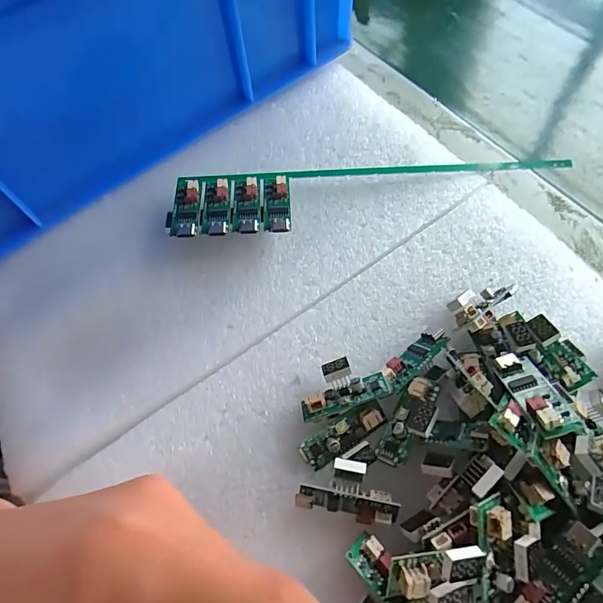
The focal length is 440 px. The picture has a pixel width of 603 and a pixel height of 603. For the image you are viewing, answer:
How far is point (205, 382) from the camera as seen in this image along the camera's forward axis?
0.202 metres

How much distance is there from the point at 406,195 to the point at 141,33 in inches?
6.56

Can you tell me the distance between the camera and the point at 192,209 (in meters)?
0.233

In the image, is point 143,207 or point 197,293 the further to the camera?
point 143,207

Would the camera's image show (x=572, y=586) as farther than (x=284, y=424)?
No

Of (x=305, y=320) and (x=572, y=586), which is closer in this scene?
(x=572, y=586)

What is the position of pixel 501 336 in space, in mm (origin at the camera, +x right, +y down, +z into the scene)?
(89, 16, 197)

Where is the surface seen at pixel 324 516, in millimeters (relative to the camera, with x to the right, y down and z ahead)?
(9, 85, 174)

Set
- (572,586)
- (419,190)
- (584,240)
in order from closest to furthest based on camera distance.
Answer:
1. (572,586)
2. (419,190)
3. (584,240)

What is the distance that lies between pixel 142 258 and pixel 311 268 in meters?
0.092

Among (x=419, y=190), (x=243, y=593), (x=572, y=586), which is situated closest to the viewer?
(x=243, y=593)

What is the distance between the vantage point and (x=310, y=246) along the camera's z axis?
9.13 inches

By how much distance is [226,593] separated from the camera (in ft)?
0.354

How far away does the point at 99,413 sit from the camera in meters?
0.200

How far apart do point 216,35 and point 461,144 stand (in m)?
0.173

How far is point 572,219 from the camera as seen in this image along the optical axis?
274 mm

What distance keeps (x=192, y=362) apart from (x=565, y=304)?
0.591 ft

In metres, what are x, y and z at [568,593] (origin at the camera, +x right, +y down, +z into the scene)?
(0.087, 0.096, 0.145)

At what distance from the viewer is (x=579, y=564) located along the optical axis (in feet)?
0.480

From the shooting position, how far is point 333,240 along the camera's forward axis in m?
0.233

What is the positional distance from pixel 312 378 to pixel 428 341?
0.055 m

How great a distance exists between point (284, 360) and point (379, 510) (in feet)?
0.242

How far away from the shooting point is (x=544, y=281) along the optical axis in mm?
218
